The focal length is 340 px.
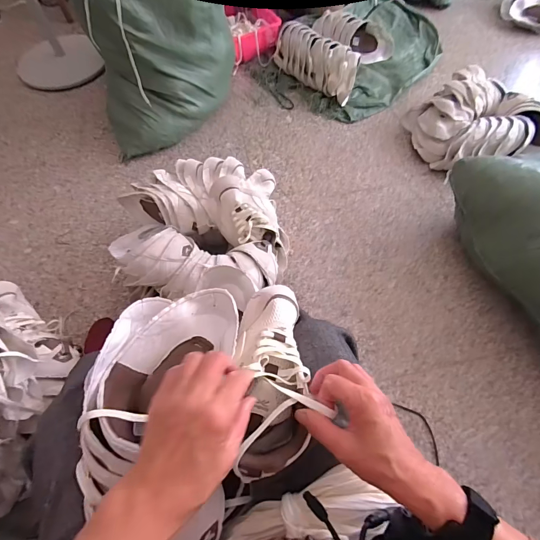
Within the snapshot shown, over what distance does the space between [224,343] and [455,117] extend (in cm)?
126.8

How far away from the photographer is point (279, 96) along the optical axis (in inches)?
55.50

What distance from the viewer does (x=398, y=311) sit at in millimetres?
960

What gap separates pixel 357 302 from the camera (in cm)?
97.4

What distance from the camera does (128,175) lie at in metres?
1.202

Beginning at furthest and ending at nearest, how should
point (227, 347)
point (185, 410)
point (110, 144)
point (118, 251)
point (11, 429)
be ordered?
1. point (110, 144)
2. point (118, 251)
3. point (11, 429)
4. point (227, 347)
5. point (185, 410)

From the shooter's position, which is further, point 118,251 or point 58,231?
point 58,231

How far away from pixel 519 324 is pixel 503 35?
1.614 m

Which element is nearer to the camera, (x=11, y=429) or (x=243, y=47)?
(x=11, y=429)

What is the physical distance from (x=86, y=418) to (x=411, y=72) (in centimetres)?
170.1

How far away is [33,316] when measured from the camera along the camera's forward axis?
0.784 metres

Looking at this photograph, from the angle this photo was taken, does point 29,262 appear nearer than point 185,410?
No

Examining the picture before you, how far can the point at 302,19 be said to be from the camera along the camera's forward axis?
1.537 m

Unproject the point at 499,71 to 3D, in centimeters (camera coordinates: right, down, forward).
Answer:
(103.1, -89.1, 151.9)

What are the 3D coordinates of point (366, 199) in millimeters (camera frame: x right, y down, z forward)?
(329, -241, 1158)

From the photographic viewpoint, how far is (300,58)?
1398 millimetres

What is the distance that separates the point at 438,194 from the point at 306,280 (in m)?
0.580

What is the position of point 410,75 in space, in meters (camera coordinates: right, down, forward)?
(0.604, -0.835, 1.455)

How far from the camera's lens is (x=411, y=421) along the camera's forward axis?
2.712 feet

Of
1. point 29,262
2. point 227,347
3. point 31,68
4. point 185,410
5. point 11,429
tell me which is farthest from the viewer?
point 31,68

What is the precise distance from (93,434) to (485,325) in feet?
3.191

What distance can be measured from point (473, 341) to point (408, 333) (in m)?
0.179

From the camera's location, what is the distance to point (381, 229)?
1.098m
